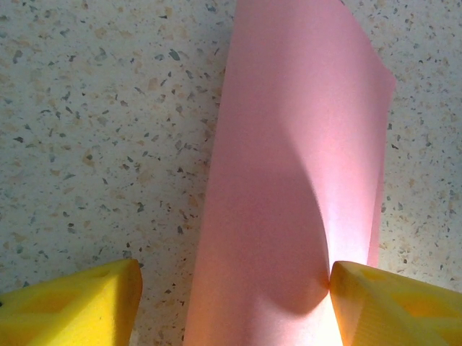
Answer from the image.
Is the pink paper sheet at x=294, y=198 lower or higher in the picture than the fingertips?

higher

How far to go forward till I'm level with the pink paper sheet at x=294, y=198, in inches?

~0.7 in

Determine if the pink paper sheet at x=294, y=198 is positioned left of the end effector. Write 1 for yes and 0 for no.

0

